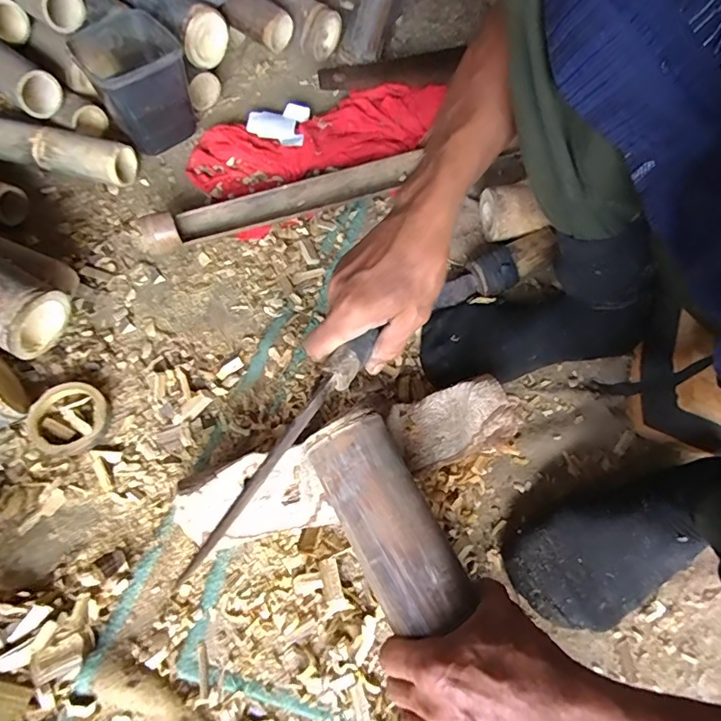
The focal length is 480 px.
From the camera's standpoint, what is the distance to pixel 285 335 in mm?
566

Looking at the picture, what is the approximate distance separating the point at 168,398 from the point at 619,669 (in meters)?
0.52

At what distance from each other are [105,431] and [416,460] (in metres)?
0.33

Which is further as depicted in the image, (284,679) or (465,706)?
(284,679)

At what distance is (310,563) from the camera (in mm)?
467

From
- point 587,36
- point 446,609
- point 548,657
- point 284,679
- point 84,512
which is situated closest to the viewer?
point 587,36

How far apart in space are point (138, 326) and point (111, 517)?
0.719 feet

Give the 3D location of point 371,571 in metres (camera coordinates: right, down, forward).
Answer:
(0.009, 0.169, 0.387)

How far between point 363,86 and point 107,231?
1.335ft

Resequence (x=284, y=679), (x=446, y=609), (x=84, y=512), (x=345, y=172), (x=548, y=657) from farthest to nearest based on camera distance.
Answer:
1. (x=345, y=172)
2. (x=84, y=512)
3. (x=284, y=679)
4. (x=446, y=609)
5. (x=548, y=657)

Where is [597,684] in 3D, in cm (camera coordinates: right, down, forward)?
(14.3, 19.6, 29.3)

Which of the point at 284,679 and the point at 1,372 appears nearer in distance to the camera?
the point at 284,679

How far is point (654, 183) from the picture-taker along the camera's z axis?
25.8cm

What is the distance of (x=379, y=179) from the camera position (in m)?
0.65

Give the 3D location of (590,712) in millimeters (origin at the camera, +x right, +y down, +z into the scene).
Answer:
(134, 205, 282)

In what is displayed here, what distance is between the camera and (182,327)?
1.899ft

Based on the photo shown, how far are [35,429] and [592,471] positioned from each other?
1.934 feet

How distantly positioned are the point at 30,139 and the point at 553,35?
643 mm

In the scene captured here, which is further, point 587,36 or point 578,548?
point 578,548

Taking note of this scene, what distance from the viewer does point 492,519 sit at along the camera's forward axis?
49.5 cm

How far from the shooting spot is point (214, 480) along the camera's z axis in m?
0.44

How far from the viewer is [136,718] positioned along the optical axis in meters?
0.42

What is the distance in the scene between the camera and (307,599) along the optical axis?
0.45 metres
